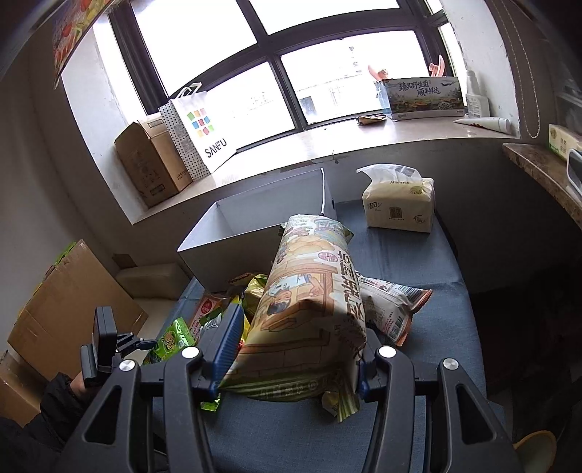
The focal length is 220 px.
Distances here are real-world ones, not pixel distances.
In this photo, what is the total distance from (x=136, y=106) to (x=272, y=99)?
796mm

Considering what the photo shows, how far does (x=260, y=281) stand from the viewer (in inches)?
12.57

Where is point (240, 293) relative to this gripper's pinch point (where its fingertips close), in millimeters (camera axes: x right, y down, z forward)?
(-79, 34, 237)

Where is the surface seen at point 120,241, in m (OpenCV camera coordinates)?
(-0.907, -0.055, 0.977)

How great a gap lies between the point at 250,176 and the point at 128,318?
0.82 m

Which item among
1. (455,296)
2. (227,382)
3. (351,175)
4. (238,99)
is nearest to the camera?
(227,382)

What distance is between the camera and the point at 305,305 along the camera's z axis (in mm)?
76

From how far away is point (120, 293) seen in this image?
78.4 centimetres

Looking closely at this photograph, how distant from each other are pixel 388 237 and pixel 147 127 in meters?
0.96

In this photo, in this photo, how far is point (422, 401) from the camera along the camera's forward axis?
0.563 feet

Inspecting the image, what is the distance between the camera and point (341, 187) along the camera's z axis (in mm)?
542

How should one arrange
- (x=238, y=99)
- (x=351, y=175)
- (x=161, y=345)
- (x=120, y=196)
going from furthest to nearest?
(x=238, y=99) > (x=120, y=196) > (x=351, y=175) > (x=161, y=345)

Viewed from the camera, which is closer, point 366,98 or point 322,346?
point 322,346

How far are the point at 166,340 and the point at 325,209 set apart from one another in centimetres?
35.8

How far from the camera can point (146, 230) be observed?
2.781ft

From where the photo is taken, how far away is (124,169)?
801 millimetres

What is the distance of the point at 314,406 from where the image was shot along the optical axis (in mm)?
219

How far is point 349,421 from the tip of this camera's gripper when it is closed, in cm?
17.8

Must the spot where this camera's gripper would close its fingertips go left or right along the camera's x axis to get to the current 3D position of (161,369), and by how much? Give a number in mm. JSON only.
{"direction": "left", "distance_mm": 49}

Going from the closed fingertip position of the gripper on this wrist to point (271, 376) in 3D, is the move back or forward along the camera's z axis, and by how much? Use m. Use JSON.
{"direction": "back", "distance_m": 0.047}

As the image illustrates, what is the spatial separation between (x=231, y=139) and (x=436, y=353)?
1.23 metres

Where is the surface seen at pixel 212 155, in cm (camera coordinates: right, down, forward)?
(-34.0, -44.0, 91.6)

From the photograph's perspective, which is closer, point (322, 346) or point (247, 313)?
point (322, 346)

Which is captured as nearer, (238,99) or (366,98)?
(366,98)

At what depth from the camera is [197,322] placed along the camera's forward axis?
14.19 inches

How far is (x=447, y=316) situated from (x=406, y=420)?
0.27m

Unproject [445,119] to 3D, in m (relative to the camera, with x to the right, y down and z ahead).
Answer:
(0.526, -0.437, 0.503)
